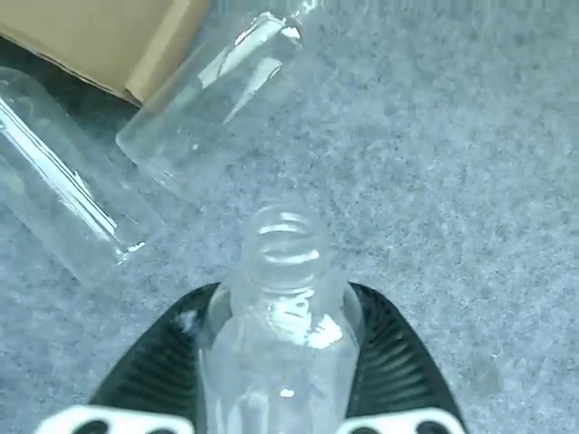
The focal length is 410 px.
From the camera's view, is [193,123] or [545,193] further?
[545,193]

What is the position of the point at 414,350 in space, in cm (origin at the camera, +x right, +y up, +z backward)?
(2.6, -3.0, -9.1)

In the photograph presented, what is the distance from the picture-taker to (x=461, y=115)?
0.22 m

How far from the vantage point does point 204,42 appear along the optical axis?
7.72 inches

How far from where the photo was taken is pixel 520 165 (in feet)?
0.75

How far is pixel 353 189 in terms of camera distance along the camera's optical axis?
213mm

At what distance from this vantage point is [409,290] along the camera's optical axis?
223 mm

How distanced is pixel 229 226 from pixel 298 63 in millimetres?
88

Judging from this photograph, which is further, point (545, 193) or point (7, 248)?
point (545, 193)

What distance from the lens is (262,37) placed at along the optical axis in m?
0.20

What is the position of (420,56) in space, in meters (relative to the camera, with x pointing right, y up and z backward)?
(0.063, 0.084, -0.213)

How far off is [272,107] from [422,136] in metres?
0.08

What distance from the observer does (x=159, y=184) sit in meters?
0.20

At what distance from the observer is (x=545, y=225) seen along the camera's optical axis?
9.17 inches

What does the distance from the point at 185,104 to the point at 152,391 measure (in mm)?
149

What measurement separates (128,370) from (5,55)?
0.18 m

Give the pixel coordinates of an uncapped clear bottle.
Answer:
(284, 261)
